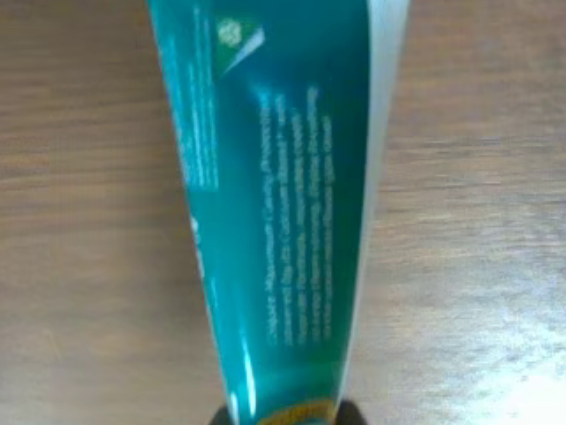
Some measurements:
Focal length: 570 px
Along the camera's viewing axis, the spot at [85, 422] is 180mm out.
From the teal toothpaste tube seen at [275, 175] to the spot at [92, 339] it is 132mm.
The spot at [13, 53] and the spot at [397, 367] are 133mm apart.
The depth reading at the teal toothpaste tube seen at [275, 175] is 59mm.
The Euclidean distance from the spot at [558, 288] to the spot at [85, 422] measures 145mm.
